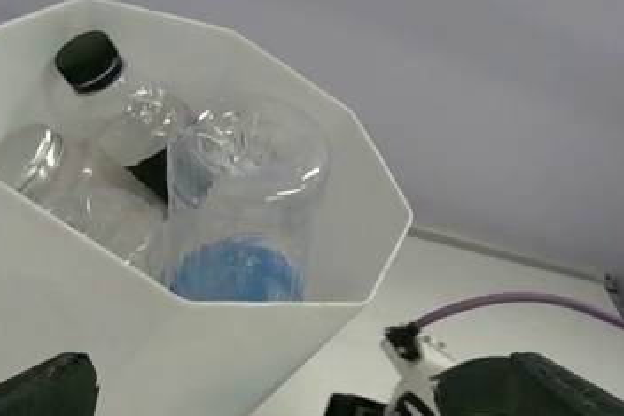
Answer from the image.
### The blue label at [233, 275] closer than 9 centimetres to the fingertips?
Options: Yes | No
No

